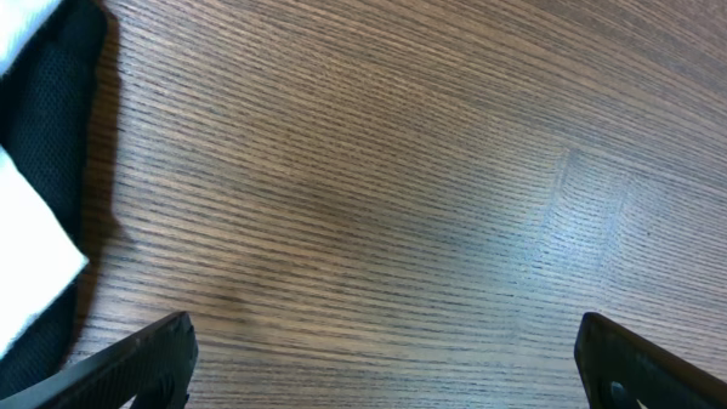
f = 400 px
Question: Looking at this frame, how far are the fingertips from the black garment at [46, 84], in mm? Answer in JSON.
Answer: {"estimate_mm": 97}

